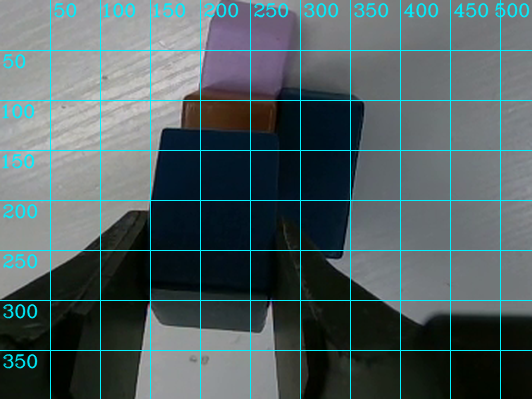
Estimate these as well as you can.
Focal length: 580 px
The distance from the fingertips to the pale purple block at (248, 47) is 82 millimetres.
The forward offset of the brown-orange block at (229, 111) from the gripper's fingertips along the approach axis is 46 millimetres.
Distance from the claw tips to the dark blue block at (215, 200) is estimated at 19 millimetres.
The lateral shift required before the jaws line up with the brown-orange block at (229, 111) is 4 millimetres to the right.
